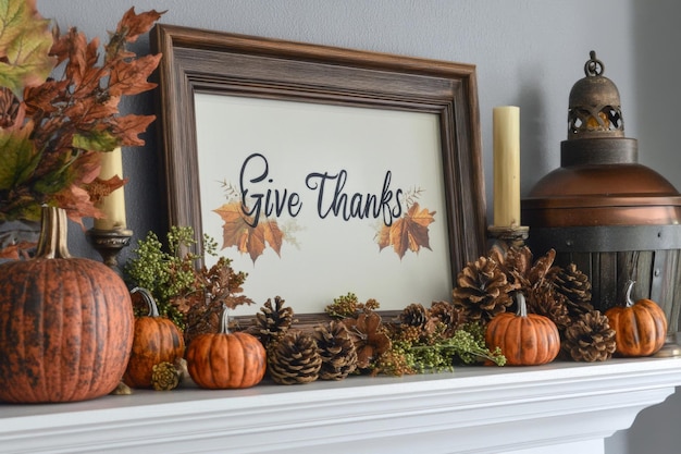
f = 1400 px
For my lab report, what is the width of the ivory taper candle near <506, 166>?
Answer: It's about 0.03 meters across.
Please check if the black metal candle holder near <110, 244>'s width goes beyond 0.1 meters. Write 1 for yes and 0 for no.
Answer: 0
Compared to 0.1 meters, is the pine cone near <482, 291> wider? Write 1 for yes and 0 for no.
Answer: 0
